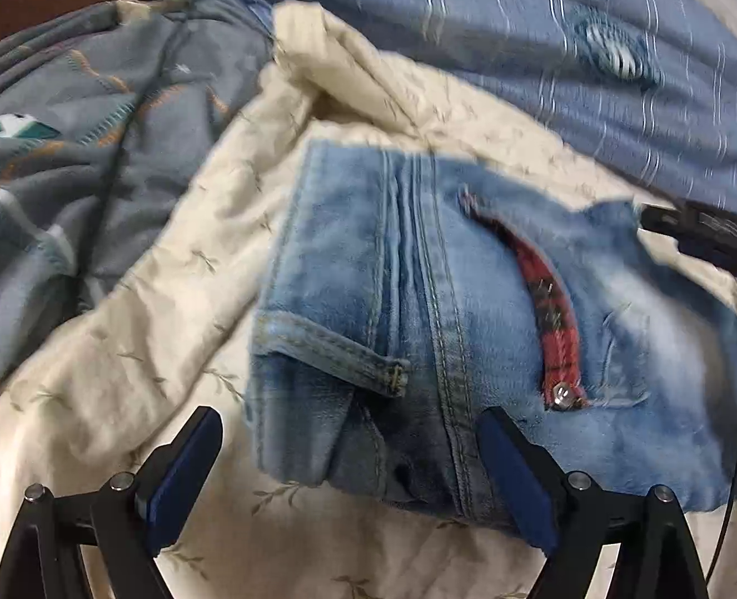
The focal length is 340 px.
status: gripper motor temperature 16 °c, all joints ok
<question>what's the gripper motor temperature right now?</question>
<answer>the gripper motor is at 16 °c.</answer>
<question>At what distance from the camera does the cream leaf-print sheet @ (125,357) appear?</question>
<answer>Approx. 10.6 cm.</answer>
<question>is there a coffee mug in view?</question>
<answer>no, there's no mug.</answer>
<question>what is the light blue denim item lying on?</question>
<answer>it's lying on a cream fabric with a small leafy print.</answer>
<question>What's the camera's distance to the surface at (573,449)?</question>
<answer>Approx. 9.9 cm.</answer>
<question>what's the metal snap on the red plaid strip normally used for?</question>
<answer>it's normally used to fasten pieces of fabric together.</answer>
